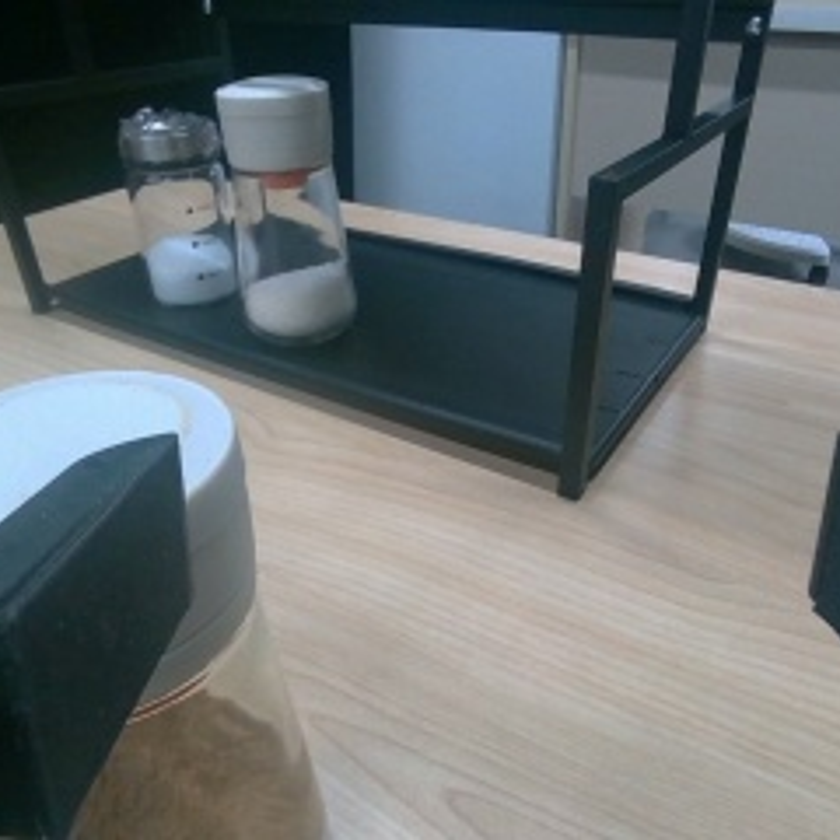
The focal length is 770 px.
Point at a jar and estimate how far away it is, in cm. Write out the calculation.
Position in the image: (295, 281)
Edge pixels: (269, 79), (304, 339)
Span in the image = sqrt((304 - 269)^2 + (339 - 79)^2) = 262 px
Real span: about 15.1 cm
Distance = focal length * real span / span in the image = 770 * 15.1 / 262 = 44.4 cm
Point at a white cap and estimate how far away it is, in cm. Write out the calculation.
Position in the image: (271, 106)
Edge pixels: (222, 124), (330, 124)
Span in the image = 330 - 222 = 108 px
Real span: about 5.8 cm
Distance = focal length * real span / span in the image = 770 * 5.8 / 108 = 41.4 cm
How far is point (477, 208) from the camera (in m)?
2.000
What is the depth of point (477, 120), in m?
1.876
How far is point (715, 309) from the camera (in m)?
0.561
